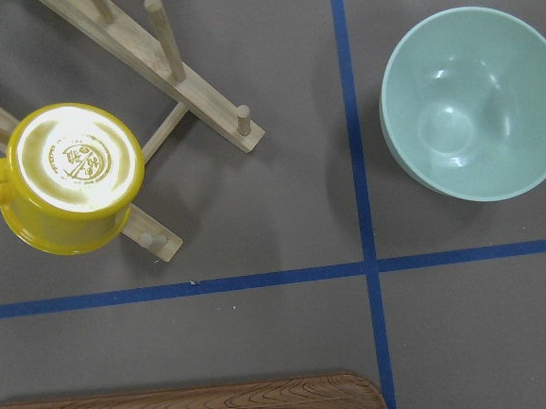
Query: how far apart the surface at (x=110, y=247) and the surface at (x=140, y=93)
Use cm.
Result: My estimate is 11.9 cm.
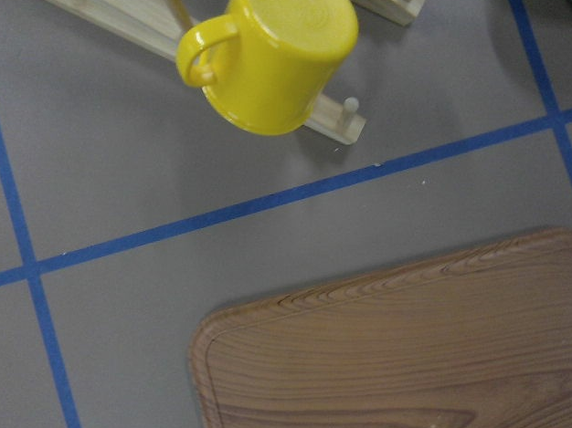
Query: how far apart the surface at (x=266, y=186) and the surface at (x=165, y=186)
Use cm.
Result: My estimate is 7.4 cm.
